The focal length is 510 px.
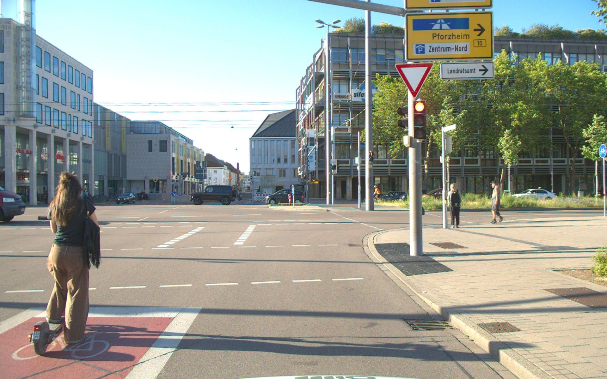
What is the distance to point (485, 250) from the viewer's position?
11.6m

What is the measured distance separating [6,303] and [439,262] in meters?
7.35

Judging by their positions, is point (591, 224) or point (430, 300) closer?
point (430, 300)

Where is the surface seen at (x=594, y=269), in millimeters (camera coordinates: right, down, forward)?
(4802, 1333, 8583)

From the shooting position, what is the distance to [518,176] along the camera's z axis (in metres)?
74.8

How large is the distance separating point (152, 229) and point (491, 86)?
49.2m

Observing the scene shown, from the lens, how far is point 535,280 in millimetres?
7790

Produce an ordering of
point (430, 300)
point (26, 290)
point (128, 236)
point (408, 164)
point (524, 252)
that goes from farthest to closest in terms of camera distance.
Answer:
point (408, 164) → point (128, 236) → point (524, 252) → point (26, 290) → point (430, 300)

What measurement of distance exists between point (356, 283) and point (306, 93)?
6797cm

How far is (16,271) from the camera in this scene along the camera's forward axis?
8932 mm

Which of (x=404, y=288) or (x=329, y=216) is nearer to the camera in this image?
(x=404, y=288)

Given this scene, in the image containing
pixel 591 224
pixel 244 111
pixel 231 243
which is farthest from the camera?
pixel 244 111

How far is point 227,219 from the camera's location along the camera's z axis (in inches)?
909

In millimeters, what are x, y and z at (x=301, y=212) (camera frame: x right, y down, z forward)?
(-401, 1341, 27342)

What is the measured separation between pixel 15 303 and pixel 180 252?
5.14 meters

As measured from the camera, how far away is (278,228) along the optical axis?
60.2 feet

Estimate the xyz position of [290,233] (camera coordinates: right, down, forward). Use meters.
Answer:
(-0.59, 1.45, 16.40)

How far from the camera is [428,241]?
14.0m

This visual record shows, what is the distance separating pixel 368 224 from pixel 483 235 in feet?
20.4

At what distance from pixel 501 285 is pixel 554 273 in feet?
4.48

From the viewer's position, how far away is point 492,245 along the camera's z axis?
12.6 metres

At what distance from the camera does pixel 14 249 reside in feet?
40.0
